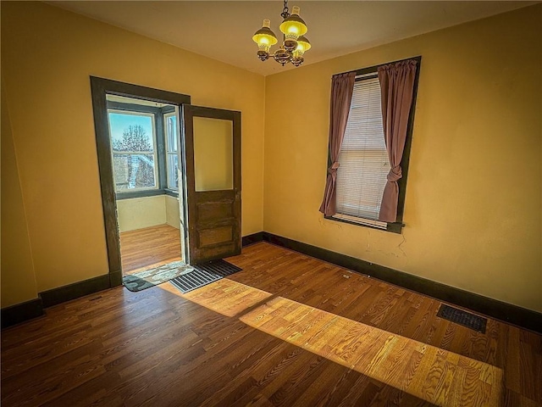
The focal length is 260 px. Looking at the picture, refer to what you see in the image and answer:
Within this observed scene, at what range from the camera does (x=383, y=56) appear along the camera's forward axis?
2.87 meters

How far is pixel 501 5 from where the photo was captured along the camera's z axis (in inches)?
82.0

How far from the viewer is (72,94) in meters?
2.41

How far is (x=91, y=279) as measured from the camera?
2729 mm

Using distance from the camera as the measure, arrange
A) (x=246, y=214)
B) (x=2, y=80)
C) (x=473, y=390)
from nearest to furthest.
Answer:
(x=473, y=390)
(x=2, y=80)
(x=246, y=214)

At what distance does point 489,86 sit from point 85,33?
374 centimetres

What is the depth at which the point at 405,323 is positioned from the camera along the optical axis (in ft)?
7.73

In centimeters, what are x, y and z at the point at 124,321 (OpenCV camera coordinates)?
(-131, 106, 230)

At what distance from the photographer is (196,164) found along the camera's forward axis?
3.47 m

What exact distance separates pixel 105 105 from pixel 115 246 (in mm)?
1482

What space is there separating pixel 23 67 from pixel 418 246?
4.11 m

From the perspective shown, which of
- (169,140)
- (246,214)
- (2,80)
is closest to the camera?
(2,80)

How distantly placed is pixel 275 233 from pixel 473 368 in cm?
293

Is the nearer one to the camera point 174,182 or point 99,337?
point 99,337

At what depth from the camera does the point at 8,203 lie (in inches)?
82.1

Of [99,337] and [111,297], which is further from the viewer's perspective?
[111,297]

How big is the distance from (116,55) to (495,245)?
4.14m

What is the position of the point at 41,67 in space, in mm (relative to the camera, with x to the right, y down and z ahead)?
(-1994, -1183, 2238)

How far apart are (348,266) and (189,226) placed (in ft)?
7.14

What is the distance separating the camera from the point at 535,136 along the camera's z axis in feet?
7.02

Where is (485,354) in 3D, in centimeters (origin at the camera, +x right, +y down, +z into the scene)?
(166, 117, 199)

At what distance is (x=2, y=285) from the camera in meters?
2.15

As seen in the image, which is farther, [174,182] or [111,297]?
[174,182]
